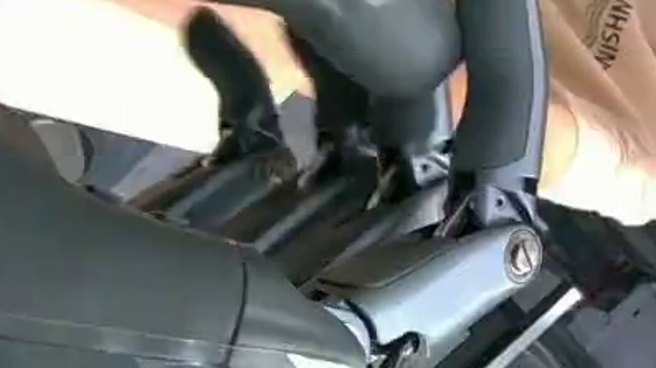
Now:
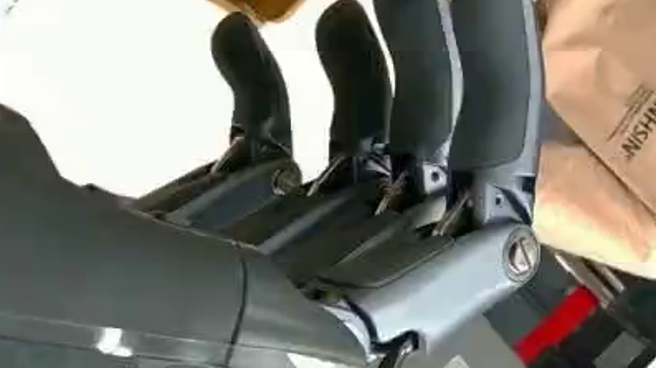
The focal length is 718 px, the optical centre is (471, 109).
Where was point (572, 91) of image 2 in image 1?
hidden
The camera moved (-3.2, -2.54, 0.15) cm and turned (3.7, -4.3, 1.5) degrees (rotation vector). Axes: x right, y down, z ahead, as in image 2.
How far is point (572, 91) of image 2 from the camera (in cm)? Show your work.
Match in image 1: hidden, so can't triangulate
Depth by eye ≈ 92.3 cm
